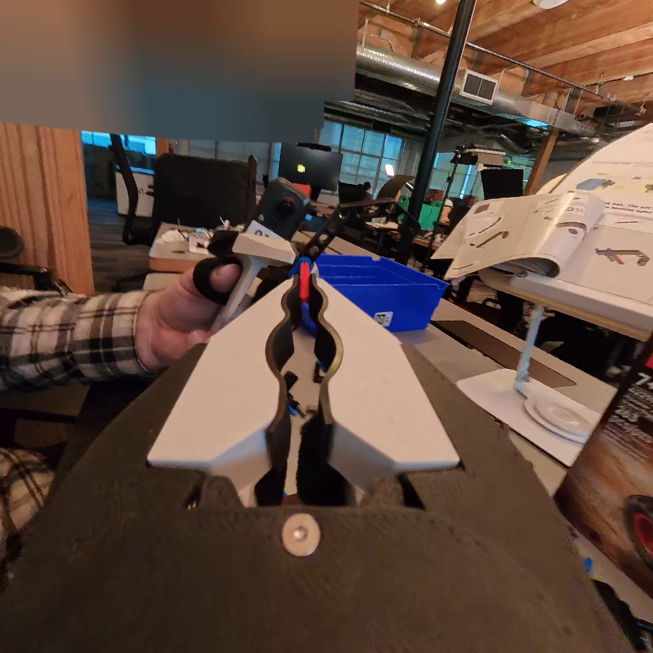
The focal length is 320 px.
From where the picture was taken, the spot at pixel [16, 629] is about 1.7 inches away.
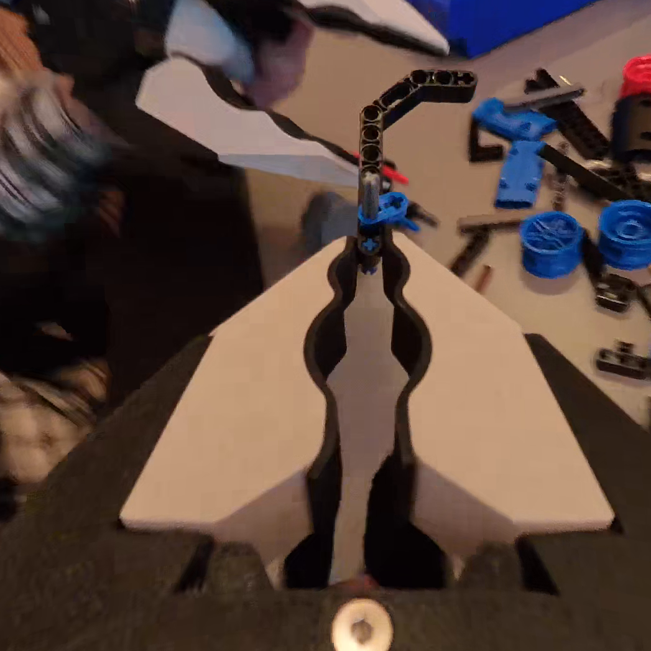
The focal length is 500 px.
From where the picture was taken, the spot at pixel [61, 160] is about 13.4 inches away.
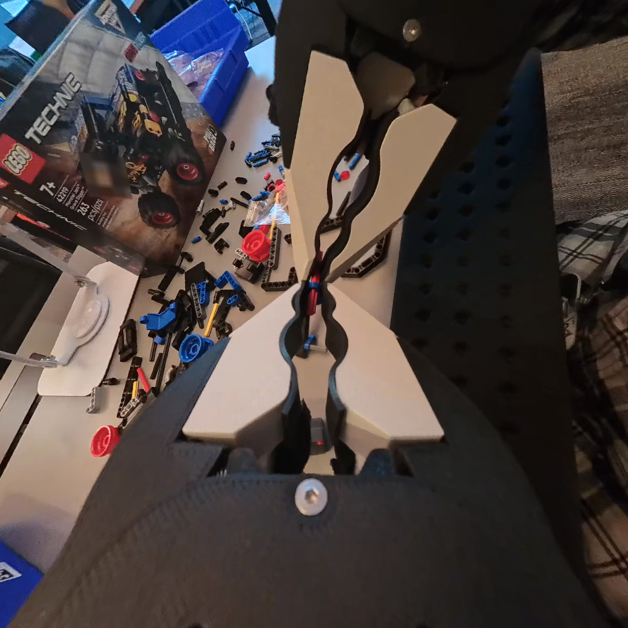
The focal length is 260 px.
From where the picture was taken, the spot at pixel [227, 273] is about 12.2 inches away.
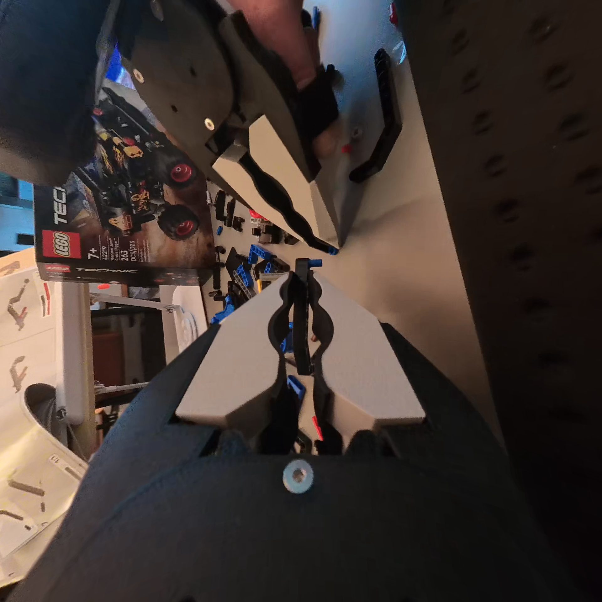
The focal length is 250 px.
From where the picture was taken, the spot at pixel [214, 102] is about 5.0 inches away.
